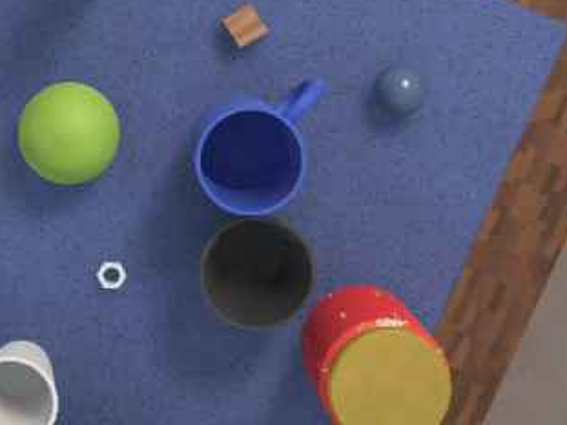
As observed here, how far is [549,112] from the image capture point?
1920 mm

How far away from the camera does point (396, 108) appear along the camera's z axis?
39.85 inches

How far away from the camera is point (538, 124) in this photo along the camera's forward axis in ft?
6.304

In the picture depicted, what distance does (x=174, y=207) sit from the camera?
3.416ft

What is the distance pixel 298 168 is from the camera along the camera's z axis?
3.112 ft

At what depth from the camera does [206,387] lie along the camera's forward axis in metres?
1.064

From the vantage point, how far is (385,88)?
100.9 centimetres

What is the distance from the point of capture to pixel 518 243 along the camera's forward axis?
1.943 m

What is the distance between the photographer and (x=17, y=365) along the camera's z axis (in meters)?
1.043
